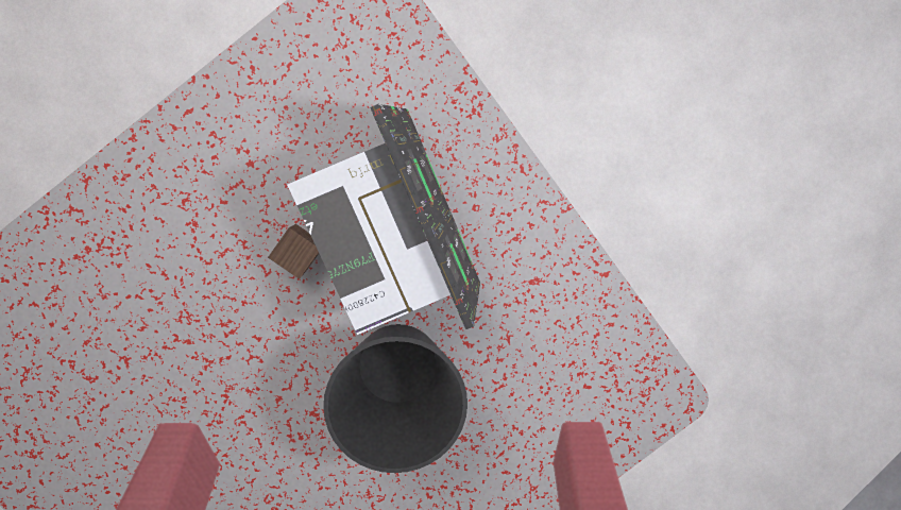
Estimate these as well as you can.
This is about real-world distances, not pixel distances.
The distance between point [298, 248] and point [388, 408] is 5.5 in.
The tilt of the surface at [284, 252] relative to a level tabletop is 0 deg.
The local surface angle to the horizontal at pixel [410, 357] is 0 deg.
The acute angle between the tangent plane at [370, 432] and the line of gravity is 10 deg.
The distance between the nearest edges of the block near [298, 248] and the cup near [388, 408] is 2.5 in.
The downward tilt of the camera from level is 80 deg.
